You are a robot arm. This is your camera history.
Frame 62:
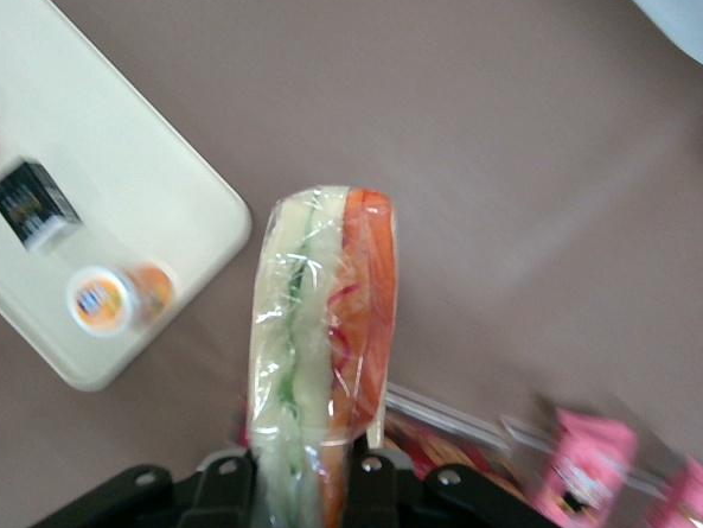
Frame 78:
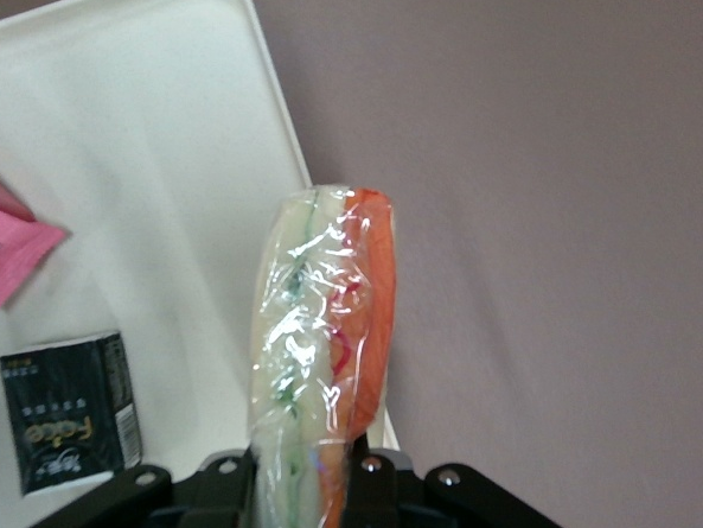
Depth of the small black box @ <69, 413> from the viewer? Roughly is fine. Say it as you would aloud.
Nine inches
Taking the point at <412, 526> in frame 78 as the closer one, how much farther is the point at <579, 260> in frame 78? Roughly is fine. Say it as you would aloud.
Seven inches
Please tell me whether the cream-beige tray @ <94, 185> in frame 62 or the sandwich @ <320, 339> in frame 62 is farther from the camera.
The cream-beige tray
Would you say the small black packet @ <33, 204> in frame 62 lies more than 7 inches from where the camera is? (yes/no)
Yes
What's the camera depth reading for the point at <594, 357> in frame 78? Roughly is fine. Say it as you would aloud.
Ten inches
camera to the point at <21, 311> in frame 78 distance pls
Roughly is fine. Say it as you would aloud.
Ten inches
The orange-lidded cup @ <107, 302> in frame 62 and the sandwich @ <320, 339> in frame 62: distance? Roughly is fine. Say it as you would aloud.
Twelve inches
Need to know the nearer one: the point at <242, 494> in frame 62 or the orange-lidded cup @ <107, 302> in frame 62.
The point at <242, 494> in frame 62
